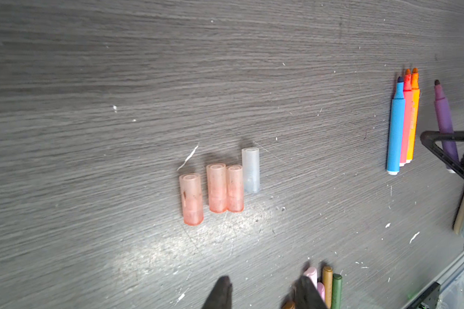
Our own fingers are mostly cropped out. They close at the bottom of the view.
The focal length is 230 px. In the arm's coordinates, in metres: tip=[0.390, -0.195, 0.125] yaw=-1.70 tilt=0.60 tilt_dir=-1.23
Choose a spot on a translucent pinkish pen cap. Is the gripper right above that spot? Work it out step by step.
Translucent pinkish pen cap: pixel (190, 181)
Going straight down, the gripper lands at: (190, 205)
Offset right in the picture ≈ 0.001 m
Offset up in the picture ≈ 0.018 m
Picture right, in the arm's axes = (cos(yaw), sin(yaw)) = (cos(-1.70), sin(-1.70)) = (-0.129, -0.992)
Picture up, in the arm's axes = (-sin(yaw), cos(yaw)) = (0.992, -0.129)
Move = offset right × picture right + offset up × picture up = 0.001 × (-0.129, -0.992) + 0.018 × (0.992, -0.129) = (0.018, -0.003) m
Goal = tip + move = (0.390, -0.195) + (0.018, -0.003) = (0.408, -0.198) m
Distance to move = √(0.018² + (-0.003)²) = 0.018 m
Lined up (within 0.02 m)? 0.018 < 0.02, so yes
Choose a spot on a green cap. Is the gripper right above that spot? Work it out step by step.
Green cap: pixel (337, 279)
Going straight down, the gripper lands at: (190, 205)
Offset right in the picture ≈ 0.179 m
Offset up in the picture ≈ -0.135 m
Picture right, in the arm's axes = (cos(yaw), sin(yaw)) = (cos(-1.70), sin(-1.70)) = (-0.129, -0.992)
Picture up, in the arm's axes = (-sin(yaw), cos(yaw)) = (0.992, -0.129)
Move = offset right × picture right + offset up × picture up = 0.179 × (-0.129, -0.992) + (-0.135) × (0.992, -0.129) = (-0.157, -0.160) m
Goal = tip + move = (0.390, -0.195) + (-0.157, -0.160) = (0.233, -0.355) m
Distance to move = √((-0.157)² + (-0.160)²) = 0.224 m
Lined up (within 0.02 m)? 0.224 ≥ 0.02, so no
